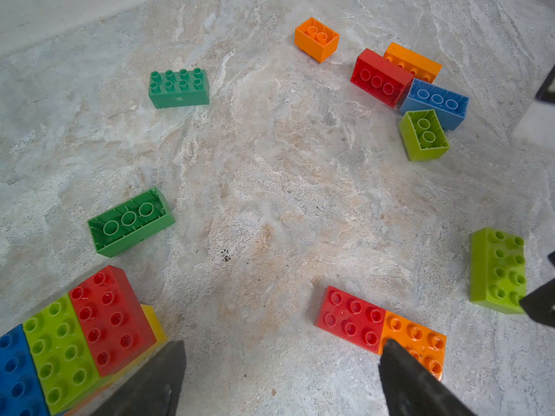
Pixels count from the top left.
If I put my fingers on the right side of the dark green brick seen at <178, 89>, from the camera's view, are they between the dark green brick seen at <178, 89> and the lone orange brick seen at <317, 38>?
yes
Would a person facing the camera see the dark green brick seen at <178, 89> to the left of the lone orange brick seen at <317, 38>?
no
